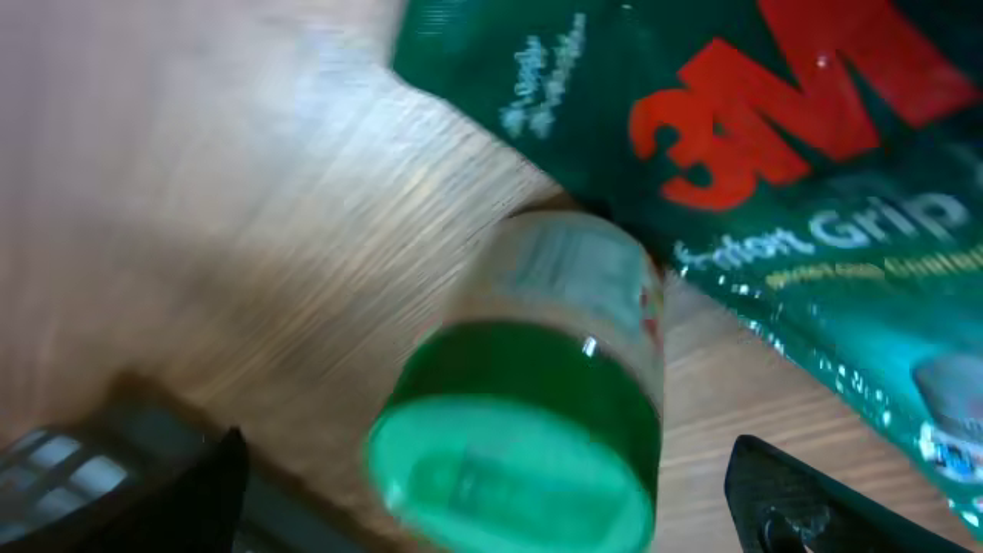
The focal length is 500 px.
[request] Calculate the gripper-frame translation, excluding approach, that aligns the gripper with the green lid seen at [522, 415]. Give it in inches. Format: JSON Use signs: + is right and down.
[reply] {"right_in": 0.3, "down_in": -0.2}
